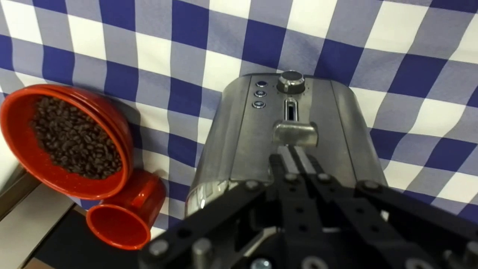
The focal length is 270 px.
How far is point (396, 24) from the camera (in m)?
0.259
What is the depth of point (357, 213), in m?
0.096
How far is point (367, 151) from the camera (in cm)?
19.7
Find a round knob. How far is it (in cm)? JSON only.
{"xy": [291, 82], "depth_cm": 24.9}
